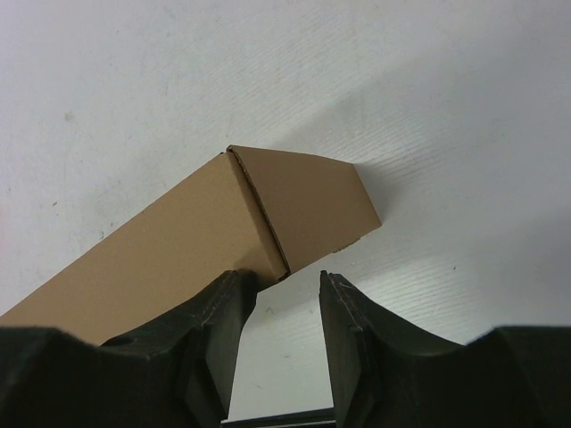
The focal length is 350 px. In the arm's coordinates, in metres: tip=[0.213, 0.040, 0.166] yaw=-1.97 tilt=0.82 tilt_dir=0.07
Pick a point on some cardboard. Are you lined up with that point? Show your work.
Cardboard: pixel (264, 211)
Spot straight below the gripper: (276, 257)
Offset right in the image ≈ -0.006 m
Offset up in the image ≈ 0.019 m
Image right, in the arm's axes = (cos(yaw), sin(yaw)) = (cos(-1.97), sin(-1.97)) = (-0.389, -0.921)
Image up, in the arm's axes = (-sin(yaw), cos(yaw)) = (0.921, -0.389)
Move = offset right · image right + offset up · image up = -0.006 · (-0.389, -0.921) + 0.019 · (0.921, -0.389) = (0.020, -0.002) m
Target = tip + move = (0.213, 0.040) + (0.020, -0.002) = (0.233, 0.038) m
Length of the move = √(0.020² + (-0.002)²) = 0.02010 m
Lined up (within 0.02 m)? 0.02010 ≥ 0.02, so no
